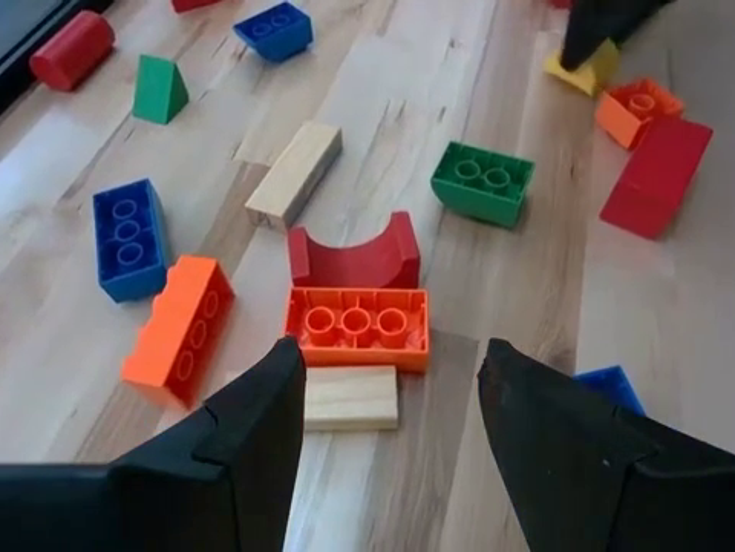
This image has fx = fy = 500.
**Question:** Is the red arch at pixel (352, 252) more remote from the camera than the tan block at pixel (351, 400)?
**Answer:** yes

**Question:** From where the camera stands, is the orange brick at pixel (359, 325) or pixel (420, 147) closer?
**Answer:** Going with the orange brick at pixel (359, 325).

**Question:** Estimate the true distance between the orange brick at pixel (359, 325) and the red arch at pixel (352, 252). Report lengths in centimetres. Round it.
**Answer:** It comes to 5 cm.

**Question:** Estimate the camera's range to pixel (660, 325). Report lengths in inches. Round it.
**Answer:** I'd estimate 9 in.

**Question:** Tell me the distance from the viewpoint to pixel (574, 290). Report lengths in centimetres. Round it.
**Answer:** Estimated at 25 cm.

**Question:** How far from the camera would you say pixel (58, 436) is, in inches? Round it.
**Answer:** Its depth is about 8 in.

